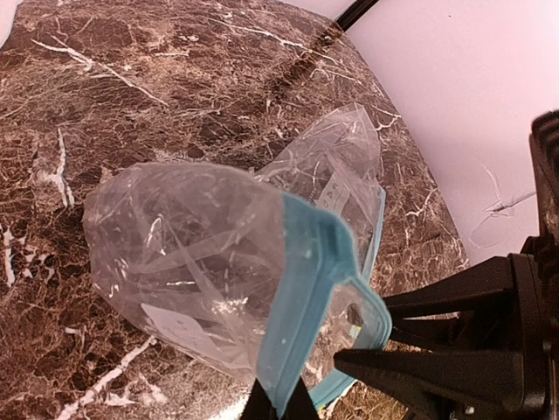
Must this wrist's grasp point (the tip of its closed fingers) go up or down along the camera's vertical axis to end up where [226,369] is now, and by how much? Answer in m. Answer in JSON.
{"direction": "down", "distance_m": 0.066}

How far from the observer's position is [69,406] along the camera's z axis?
5.26 inches

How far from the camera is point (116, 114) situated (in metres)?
0.231

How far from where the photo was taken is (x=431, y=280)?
0.416 m

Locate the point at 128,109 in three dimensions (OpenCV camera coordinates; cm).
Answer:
(-12.9, -9.2, 24.0)

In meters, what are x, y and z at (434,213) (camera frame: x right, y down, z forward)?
(0.305, 0.005, 0.506)

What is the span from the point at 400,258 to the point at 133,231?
33.8 cm

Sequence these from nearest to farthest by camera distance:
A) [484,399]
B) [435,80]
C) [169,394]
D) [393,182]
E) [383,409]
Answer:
[484,399] < [169,394] < [383,409] < [393,182] < [435,80]

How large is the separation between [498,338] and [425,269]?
1.141ft

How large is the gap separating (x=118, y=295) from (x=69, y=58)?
8.97 inches

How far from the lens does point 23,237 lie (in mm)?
156

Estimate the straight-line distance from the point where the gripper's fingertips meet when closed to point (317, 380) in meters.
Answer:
0.186

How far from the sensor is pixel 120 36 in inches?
10.30

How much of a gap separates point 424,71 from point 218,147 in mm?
576

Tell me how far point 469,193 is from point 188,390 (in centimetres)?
66.1

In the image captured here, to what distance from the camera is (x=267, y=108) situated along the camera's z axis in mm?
344

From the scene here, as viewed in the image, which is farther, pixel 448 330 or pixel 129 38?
pixel 129 38

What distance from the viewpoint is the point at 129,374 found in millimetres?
75

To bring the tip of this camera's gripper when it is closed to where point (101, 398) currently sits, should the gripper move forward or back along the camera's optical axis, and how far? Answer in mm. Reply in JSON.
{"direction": "back", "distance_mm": 33}

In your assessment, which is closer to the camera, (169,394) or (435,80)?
(169,394)

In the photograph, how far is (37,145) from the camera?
181 millimetres

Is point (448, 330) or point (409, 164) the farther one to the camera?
point (409, 164)

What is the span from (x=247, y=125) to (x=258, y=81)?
0.083 meters

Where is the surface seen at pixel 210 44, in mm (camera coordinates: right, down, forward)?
(-78, -211, 334)

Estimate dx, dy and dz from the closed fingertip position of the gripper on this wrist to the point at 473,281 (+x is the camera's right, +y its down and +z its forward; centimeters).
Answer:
(8.4, -2.4, 1.3)

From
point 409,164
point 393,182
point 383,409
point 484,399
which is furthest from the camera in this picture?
point 409,164

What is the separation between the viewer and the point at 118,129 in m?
0.228
